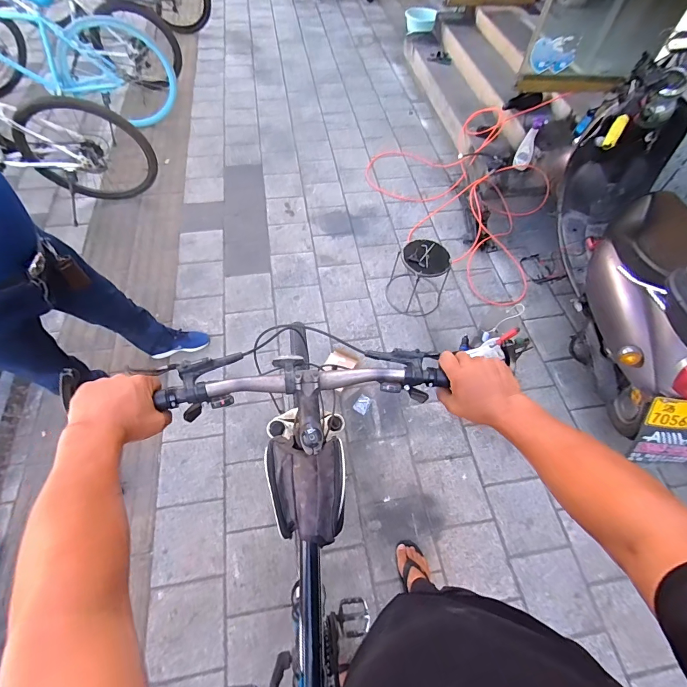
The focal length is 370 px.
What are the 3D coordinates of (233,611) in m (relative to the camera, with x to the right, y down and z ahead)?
(-0.358, 0.873, 1.217)

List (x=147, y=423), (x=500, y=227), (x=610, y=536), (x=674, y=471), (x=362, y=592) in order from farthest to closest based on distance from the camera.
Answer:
(x=500, y=227), (x=674, y=471), (x=362, y=592), (x=147, y=423), (x=610, y=536)

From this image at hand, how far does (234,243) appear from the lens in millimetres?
2096

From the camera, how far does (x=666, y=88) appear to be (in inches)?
48.87

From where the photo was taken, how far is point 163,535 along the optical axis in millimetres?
1320

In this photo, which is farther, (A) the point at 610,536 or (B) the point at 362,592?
(B) the point at 362,592

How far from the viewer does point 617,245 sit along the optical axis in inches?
52.98

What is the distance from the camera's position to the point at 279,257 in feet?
6.720

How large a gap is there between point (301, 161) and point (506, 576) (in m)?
2.483

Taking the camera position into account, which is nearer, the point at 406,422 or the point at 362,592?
the point at 362,592

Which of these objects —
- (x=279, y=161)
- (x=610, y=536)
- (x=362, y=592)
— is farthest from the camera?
(x=279, y=161)

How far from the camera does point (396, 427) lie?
1.582 meters

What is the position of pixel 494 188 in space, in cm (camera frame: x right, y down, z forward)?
(88.3, -90.7, 218.6)

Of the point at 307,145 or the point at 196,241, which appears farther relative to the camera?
the point at 307,145

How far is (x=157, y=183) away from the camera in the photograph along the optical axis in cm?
226.7

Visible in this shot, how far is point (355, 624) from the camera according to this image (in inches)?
44.59

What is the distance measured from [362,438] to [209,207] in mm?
1634

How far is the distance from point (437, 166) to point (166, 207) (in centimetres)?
170.0

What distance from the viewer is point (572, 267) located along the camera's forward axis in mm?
1728

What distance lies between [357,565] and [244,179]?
220.1cm

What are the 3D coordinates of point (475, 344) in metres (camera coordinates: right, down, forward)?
(0.601, 0.003, 1.699)

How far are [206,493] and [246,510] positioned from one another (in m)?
0.167

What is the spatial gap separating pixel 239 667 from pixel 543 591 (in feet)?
3.357
